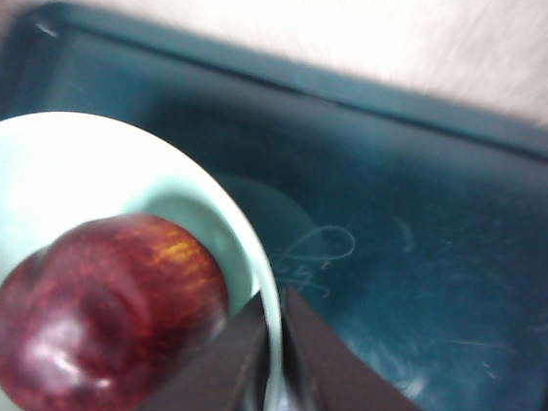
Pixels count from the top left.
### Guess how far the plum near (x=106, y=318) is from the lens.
~4 in

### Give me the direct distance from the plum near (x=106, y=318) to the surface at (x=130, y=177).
~2 in

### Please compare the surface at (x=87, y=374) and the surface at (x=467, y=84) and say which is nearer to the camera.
The surface at (x=87, y=374)

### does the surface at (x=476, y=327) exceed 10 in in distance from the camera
No

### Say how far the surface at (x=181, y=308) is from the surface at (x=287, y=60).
~4 in

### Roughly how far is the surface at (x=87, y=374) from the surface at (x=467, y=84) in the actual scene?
~6 in

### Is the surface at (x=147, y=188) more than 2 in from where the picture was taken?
Yes

